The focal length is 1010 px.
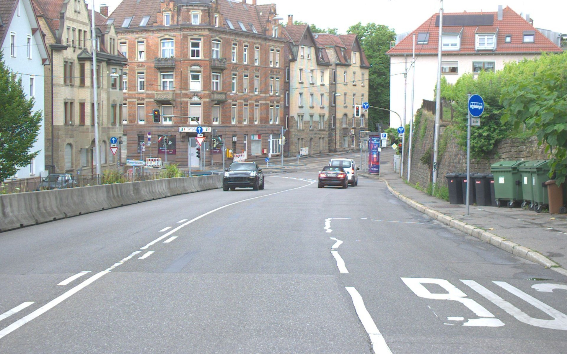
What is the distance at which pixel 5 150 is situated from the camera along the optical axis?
3776 centimetres

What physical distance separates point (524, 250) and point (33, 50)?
60.3 m

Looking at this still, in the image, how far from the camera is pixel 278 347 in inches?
319

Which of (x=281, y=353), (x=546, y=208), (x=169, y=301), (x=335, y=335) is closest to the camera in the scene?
(x=281, y=353)

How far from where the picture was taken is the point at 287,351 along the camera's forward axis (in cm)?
794

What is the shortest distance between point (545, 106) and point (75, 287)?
15.6 m

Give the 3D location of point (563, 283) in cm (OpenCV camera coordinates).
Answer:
(369, 143, 1328)

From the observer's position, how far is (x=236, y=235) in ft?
64.7

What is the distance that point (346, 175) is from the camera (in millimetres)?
62180

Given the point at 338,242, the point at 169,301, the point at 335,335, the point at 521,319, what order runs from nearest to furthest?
1. the point at 335,335
2. the point at 521,319
3. the point at 169,301
4. the point at 338,242

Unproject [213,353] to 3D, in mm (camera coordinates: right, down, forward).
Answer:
(-526, 1383, 7825)

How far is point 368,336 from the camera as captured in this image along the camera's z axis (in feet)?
28.7

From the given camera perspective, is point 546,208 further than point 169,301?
Yes

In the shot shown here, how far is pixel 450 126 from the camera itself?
48.7m

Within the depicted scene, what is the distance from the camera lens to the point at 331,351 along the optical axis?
7.98 m

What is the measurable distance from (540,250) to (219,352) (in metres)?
10.2

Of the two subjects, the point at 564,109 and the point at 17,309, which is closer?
the point at 17,309

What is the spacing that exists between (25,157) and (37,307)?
89.3 ft

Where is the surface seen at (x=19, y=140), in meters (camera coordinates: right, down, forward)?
(-9.88, -1.22, 38.14)

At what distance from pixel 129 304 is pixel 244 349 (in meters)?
2.78

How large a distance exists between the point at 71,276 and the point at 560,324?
249 inches

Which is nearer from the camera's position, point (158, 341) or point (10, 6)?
point (158, 341)

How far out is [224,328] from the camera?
8.92m
